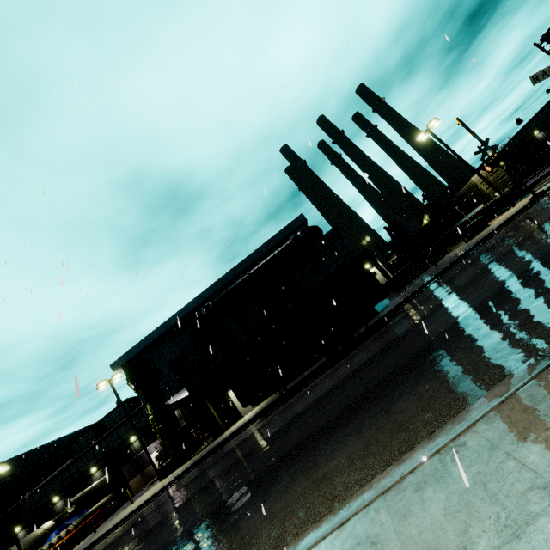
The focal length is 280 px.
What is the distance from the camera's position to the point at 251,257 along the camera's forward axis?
2442cm

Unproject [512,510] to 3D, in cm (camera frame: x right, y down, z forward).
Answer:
(174, 173, 201)

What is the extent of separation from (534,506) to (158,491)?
2313 centimetres

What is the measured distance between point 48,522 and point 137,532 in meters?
31.7

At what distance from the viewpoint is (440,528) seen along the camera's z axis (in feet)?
7.48

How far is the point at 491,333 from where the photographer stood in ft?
18.2

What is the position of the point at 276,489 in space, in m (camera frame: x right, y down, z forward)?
(0.03, 4.71, 6.05)

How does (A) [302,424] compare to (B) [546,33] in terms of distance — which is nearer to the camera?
(A) [302,424]

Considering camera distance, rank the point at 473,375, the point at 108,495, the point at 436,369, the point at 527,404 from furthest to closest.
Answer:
the point at 108,495 > the point at 436,369 > the point at 473,375 > the point at 527,404

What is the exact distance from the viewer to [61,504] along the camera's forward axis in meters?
33.4

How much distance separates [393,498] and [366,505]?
14.3 inches

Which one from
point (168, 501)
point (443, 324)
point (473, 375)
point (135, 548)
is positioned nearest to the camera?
point (473, 375)

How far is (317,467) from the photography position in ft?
18.4

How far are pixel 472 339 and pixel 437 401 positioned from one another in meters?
2.12

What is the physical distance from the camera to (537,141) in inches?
1951

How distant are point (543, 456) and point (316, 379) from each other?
569 inches

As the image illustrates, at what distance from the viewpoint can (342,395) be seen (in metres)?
9.05

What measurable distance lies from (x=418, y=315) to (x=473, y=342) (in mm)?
6667

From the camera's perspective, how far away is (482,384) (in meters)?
4.19

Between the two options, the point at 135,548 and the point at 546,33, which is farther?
the point at 546,33

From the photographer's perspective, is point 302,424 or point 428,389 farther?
point 302,424

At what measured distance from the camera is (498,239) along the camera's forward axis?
600 inches

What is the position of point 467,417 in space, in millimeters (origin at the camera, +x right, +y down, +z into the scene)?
(2272, 1675, 3238)
